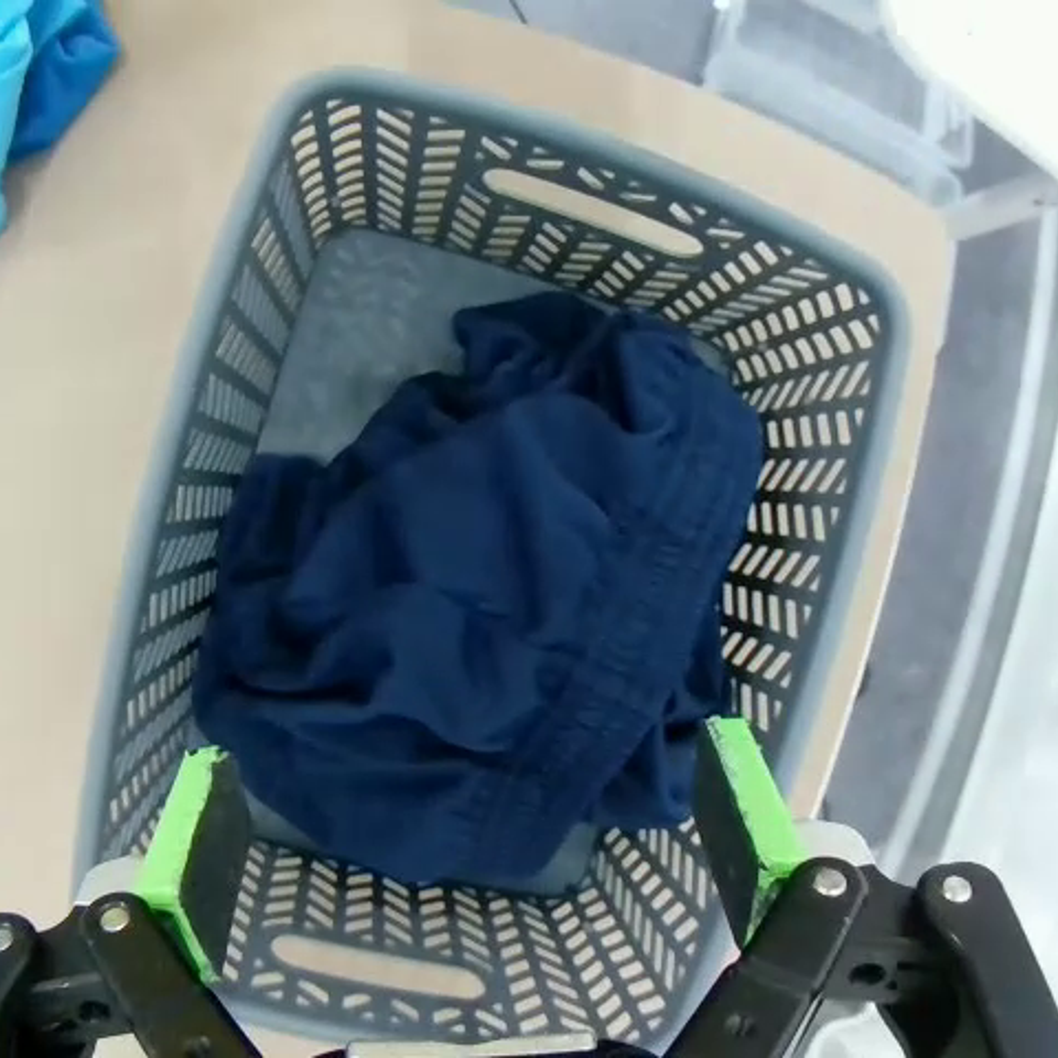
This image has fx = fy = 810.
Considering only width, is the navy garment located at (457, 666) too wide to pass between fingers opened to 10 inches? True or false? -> False
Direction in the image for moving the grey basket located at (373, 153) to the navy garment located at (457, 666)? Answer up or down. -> Down
